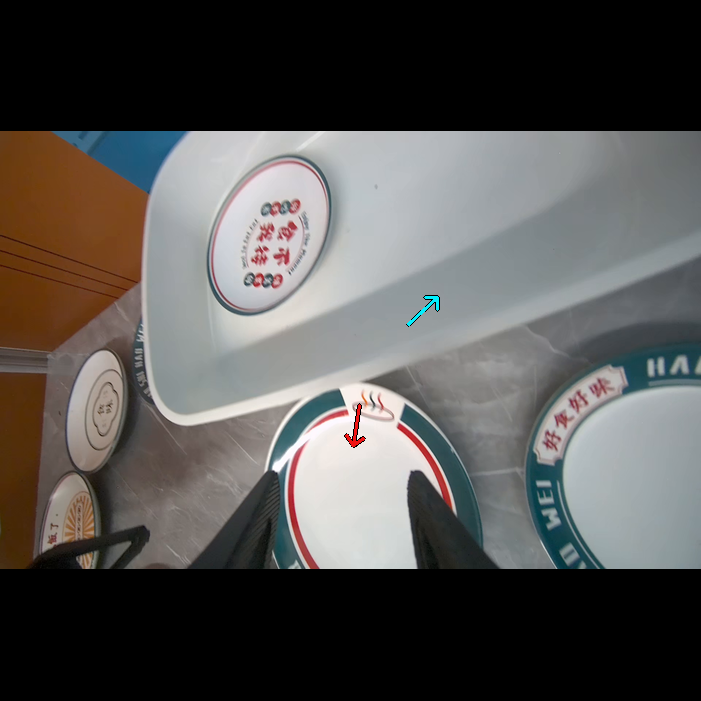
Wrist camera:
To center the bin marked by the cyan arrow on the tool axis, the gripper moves 91 mm to the right and 20 mm up.
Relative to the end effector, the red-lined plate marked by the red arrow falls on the right.
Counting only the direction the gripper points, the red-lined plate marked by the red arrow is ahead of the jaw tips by 112 mm.
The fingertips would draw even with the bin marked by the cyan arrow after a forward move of 158 mm.
